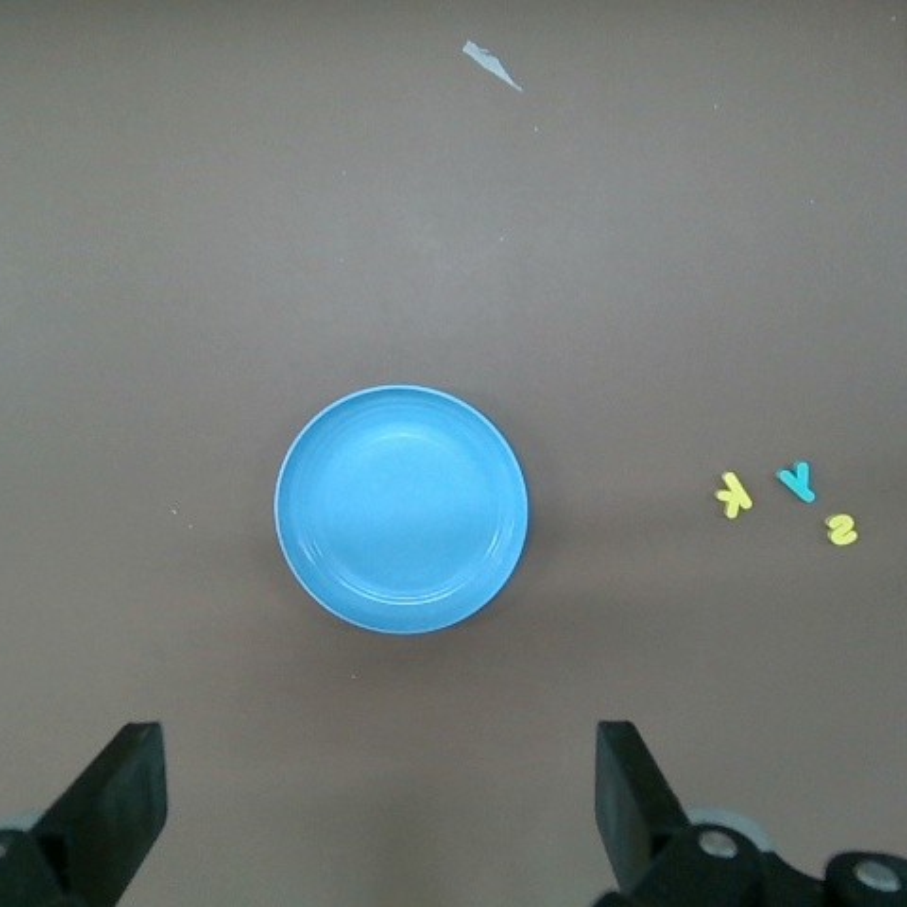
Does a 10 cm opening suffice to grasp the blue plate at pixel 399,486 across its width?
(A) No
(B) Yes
A
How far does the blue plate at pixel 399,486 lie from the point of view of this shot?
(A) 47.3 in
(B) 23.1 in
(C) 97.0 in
B
